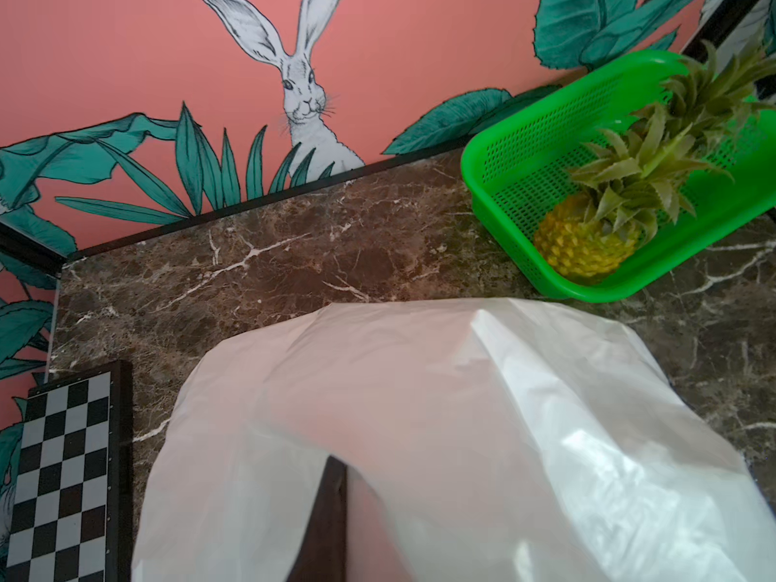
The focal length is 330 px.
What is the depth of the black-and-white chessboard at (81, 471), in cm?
44.4
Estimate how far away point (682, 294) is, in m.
0.45
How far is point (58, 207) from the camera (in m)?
0.53
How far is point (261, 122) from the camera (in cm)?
50.0
